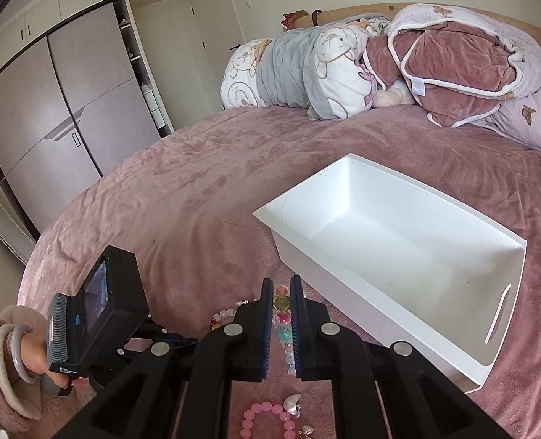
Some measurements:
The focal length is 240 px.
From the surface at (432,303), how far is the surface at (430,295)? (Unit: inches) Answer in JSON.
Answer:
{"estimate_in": 0.4}
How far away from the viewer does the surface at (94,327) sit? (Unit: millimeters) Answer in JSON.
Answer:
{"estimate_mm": 118}
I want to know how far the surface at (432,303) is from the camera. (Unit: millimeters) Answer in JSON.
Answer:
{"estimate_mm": 230}
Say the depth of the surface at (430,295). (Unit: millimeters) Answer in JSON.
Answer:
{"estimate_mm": 239}
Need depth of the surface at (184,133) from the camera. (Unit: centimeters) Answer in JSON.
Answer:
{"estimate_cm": 107.7}
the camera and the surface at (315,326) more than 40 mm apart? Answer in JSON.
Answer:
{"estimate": true}
